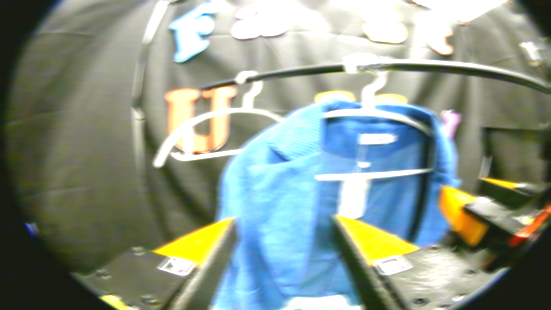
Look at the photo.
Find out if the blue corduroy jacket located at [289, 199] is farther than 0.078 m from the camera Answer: yes
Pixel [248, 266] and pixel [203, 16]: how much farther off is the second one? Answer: 0.345 m
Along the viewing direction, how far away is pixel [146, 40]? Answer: 0.583 m
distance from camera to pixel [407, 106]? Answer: 0.198 m
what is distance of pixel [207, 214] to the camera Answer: 0.836 m
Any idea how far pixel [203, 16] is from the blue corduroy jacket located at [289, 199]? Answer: 0.898 m
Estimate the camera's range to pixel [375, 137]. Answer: 0.223 m
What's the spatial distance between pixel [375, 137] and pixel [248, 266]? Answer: 0.272 m
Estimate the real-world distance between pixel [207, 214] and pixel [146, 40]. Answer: 1.015 m
